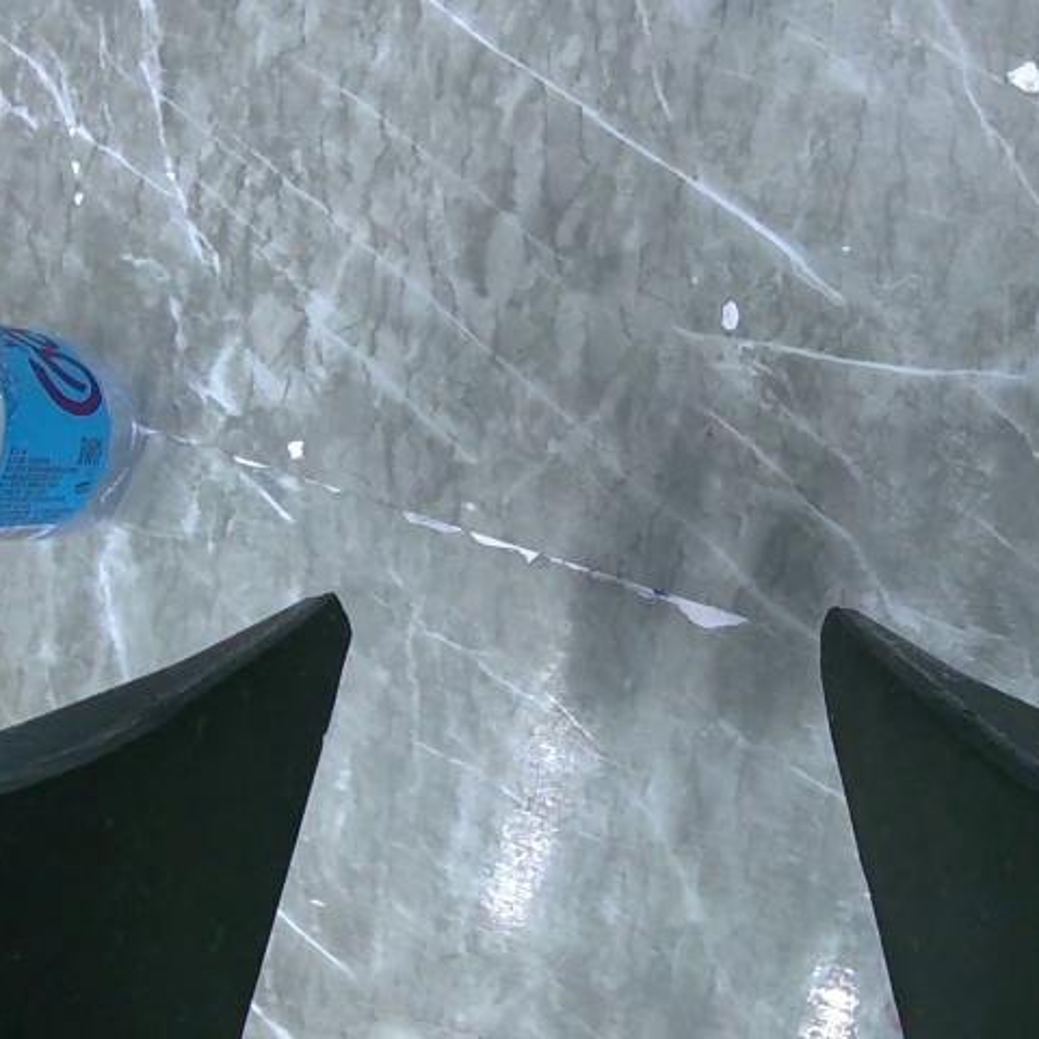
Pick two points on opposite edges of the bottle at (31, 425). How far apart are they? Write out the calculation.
Real size ≈ 5.9 cm
Edges: (31, 332), (31, 537)
Size in pixels = 537 - 332 = 205 px
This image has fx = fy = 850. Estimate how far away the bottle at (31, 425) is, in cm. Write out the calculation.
Depth = focal length * real size / size in pixels = 850 * 5.9 / 205 = 24.5 cm
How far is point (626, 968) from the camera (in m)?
0.248
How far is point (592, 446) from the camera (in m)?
0.256
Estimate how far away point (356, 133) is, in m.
0.272
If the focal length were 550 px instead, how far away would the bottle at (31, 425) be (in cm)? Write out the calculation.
Depth = focal length * real size / size in pixels = 550 * 5.9 / 205 = 15.8 cm
